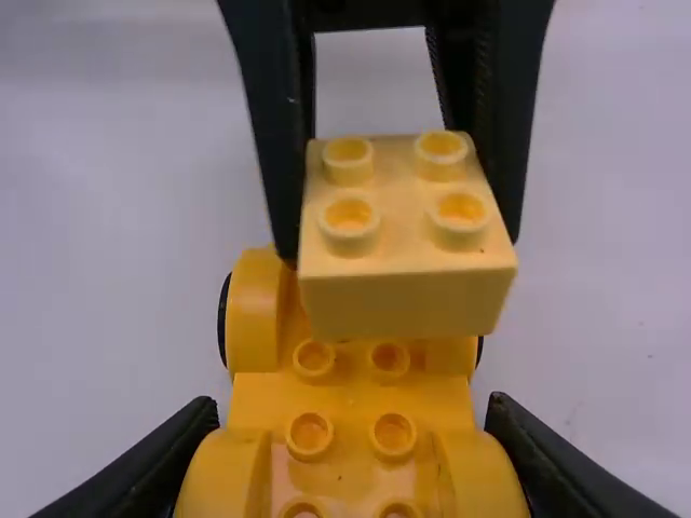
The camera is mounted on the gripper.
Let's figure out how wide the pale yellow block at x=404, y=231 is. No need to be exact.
~3 cm

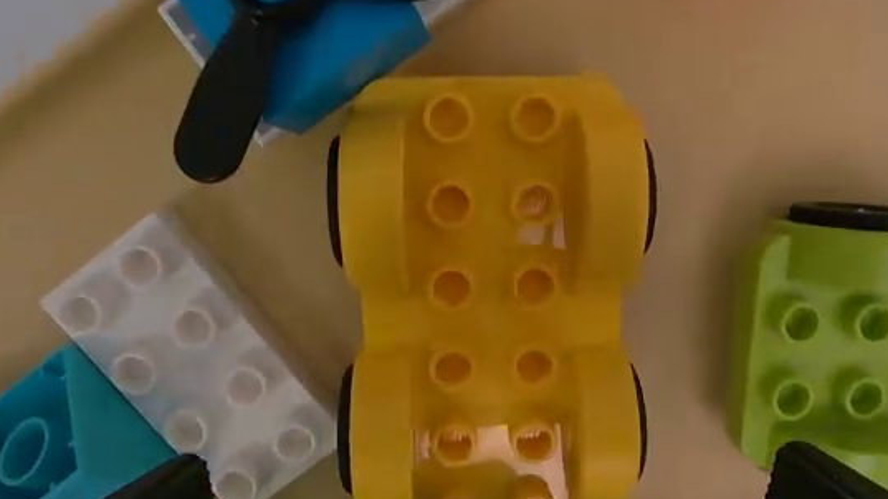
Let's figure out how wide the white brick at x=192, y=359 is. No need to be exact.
~3 cm

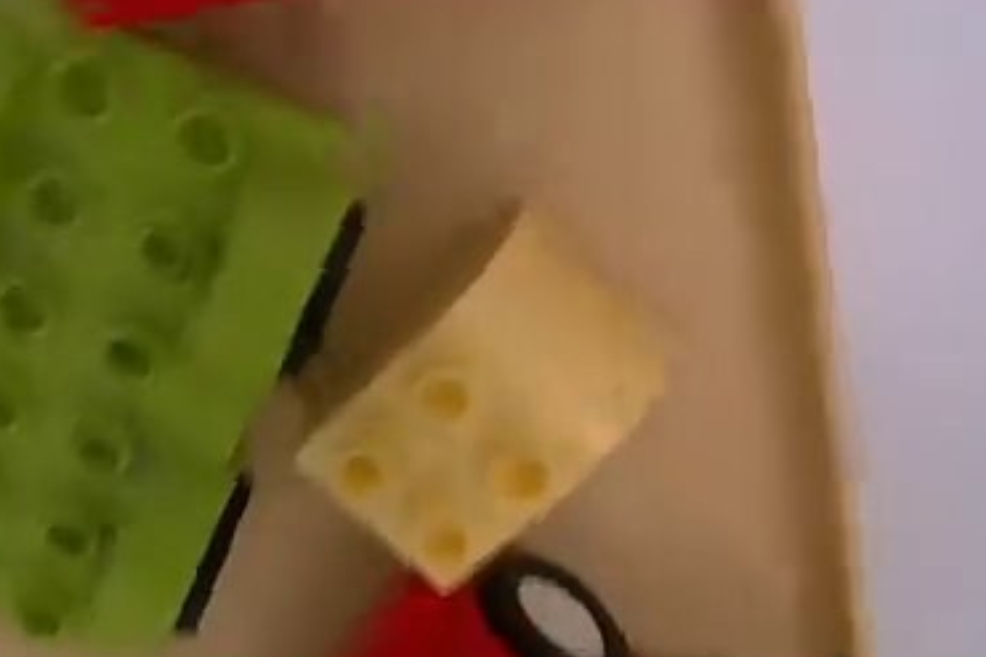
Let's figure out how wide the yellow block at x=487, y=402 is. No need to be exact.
~3 cm

